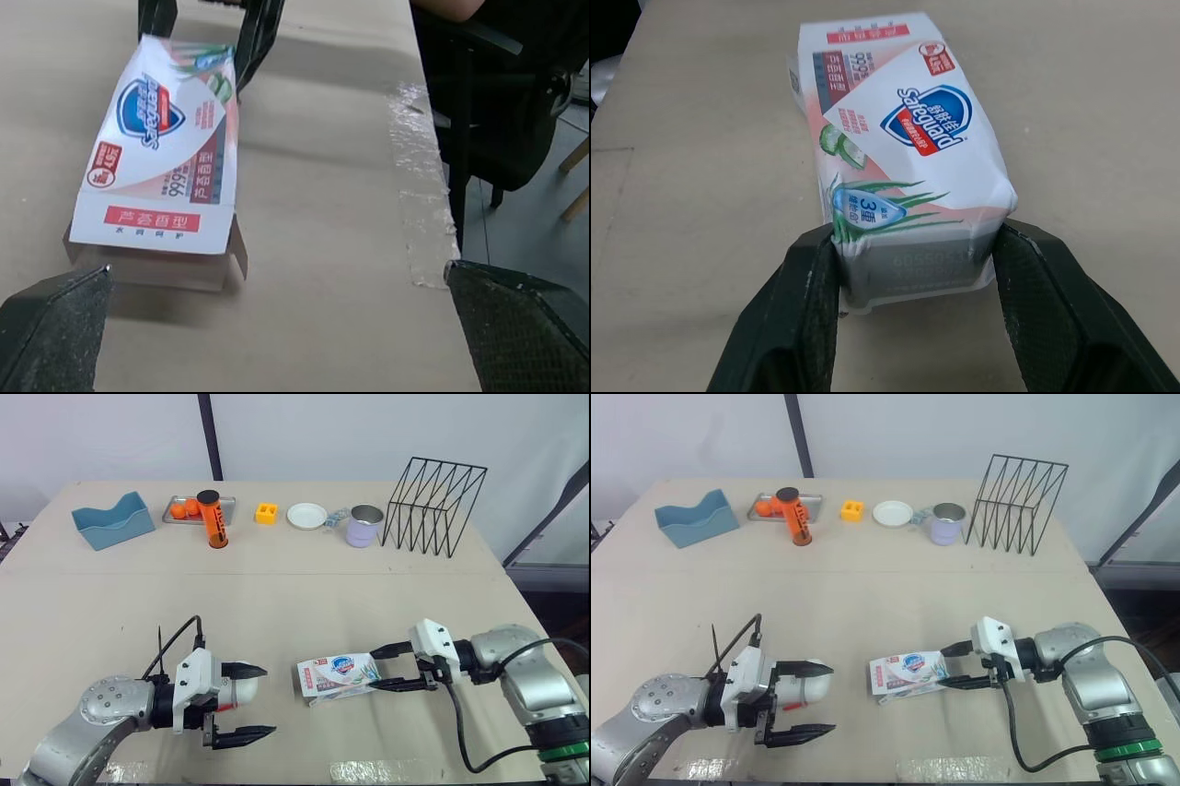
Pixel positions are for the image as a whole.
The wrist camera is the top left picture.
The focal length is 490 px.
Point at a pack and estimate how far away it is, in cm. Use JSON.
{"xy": [162, 149], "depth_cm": 20.2}
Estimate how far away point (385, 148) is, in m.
0.285
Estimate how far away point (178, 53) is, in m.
0.234
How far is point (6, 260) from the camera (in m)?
0.193
